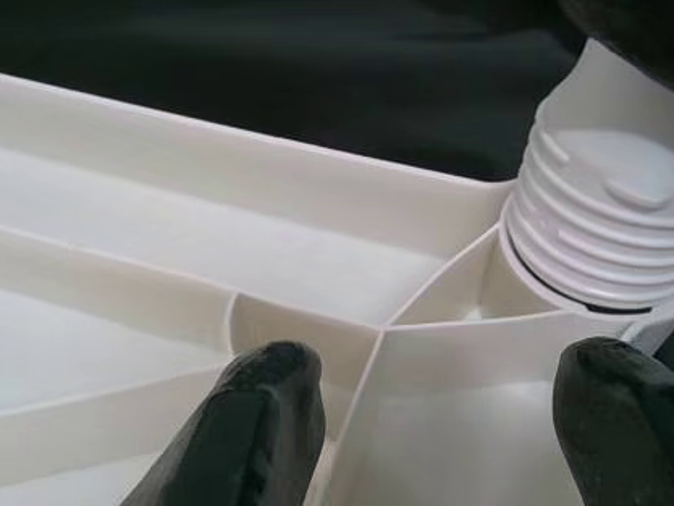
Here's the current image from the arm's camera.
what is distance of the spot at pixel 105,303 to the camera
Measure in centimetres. 20.0
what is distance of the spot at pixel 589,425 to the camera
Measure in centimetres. 8.6
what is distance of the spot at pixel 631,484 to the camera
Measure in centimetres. 7.3
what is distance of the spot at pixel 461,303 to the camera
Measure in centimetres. 18.5
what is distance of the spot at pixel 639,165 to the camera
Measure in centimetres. 12.7
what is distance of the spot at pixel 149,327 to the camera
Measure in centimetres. 19.5
